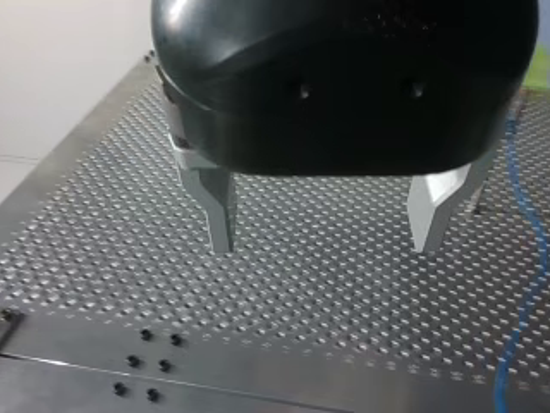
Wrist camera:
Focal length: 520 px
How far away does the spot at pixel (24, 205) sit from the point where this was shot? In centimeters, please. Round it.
66

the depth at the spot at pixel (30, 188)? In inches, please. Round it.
27

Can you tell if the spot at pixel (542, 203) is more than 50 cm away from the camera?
Yes.

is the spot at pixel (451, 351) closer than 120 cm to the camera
Yes.

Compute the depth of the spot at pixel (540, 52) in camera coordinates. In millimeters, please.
953

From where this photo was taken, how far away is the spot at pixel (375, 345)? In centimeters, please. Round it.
50

